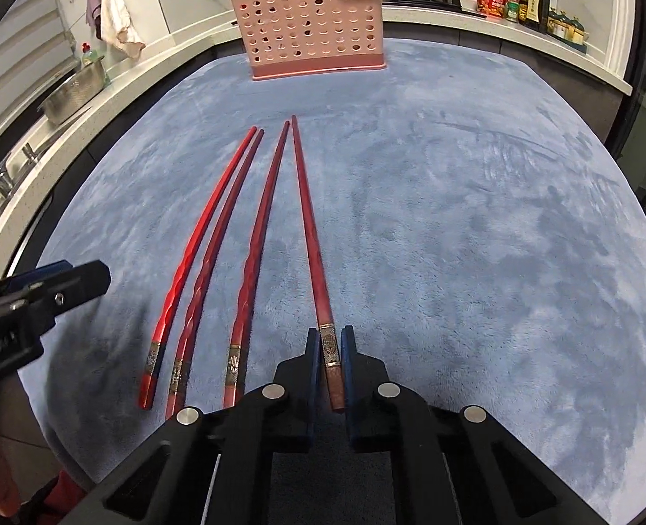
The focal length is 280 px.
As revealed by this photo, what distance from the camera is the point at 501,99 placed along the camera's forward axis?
9.17 inches

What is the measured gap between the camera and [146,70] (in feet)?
1.342

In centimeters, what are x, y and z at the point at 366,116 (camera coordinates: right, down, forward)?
(3.8, -13.2, 22.4)

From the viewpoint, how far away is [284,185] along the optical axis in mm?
187

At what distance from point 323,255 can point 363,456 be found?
0.337 ft

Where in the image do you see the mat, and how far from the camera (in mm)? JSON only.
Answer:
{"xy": [487, 236], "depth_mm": 142}

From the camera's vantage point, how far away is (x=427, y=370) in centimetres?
11.1

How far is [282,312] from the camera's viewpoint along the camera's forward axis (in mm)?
137

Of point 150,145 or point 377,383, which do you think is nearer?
point 377,383

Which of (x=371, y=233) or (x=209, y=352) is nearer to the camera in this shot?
(x=209, y=352)

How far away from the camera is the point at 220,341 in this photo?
0.435 feet

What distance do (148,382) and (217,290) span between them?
0.226 feet

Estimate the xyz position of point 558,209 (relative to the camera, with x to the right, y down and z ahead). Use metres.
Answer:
(0.168, -0.040, 0.144)

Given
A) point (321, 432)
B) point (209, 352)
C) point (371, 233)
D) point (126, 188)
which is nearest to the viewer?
point (321, 432)

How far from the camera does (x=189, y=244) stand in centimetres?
16.8

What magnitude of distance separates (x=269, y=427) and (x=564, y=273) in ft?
0.565

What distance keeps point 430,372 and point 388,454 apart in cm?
4.1

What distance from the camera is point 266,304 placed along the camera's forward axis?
0.141 m
